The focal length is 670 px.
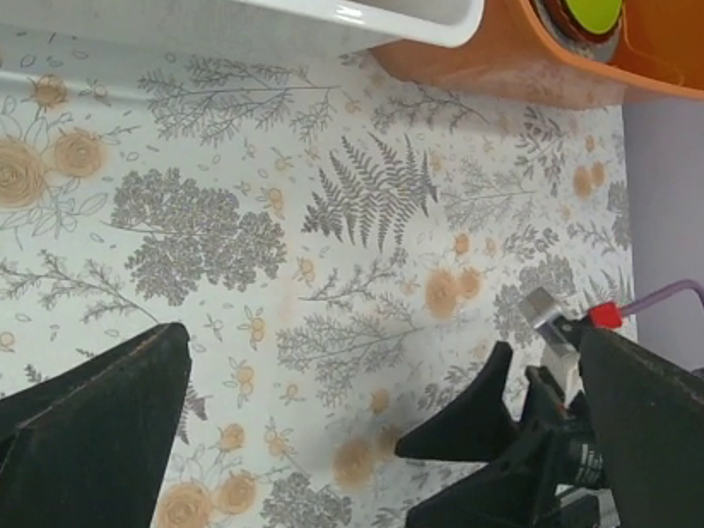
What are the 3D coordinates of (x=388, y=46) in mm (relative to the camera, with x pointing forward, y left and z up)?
(543, -30, 176)

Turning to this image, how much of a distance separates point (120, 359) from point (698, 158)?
863mm

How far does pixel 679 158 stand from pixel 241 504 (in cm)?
69.2

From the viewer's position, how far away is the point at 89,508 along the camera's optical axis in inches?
4.13

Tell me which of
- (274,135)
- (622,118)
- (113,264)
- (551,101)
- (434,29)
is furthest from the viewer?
(622,118)

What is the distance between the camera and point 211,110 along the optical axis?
47.1cm

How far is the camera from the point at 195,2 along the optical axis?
1.013 ft

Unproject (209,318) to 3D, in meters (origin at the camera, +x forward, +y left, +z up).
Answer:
(0.463, 0.097, -0.037)

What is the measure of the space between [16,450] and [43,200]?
0.35 metres

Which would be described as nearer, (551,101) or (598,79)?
(598,79)

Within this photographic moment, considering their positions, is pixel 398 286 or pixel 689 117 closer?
pixel 398 286

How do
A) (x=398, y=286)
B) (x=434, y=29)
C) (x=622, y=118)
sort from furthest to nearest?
(x=622, y=118), (x=398, y=286), (x=434, y=29)

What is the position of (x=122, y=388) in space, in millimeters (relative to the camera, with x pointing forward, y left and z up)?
(117, 39, -21)

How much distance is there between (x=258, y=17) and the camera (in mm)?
336

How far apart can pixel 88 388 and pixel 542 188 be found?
2.220ft

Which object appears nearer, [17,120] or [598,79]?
[17,120]

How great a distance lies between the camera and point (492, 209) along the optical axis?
66.7 cm

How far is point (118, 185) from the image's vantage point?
1.401 ft

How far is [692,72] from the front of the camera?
26.24 inches

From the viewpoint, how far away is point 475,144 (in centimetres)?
65.5

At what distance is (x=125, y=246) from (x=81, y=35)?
0.13 metres

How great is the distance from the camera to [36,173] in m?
0.40

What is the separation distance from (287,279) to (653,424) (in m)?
0.41
